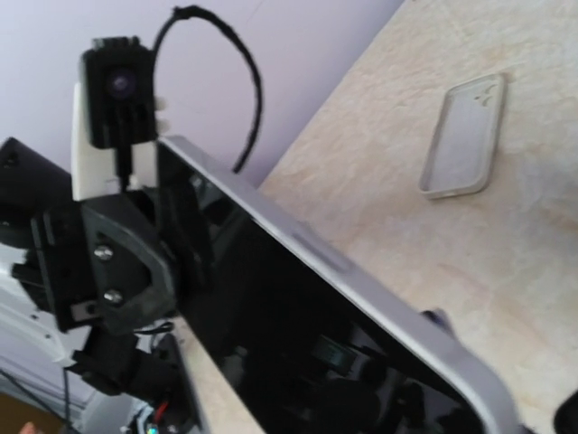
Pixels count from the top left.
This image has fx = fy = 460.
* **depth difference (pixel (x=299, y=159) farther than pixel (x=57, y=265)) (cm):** 48.9
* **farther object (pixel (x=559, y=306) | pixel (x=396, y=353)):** pixel (x=559, y=306)
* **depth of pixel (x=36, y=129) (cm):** 64.3
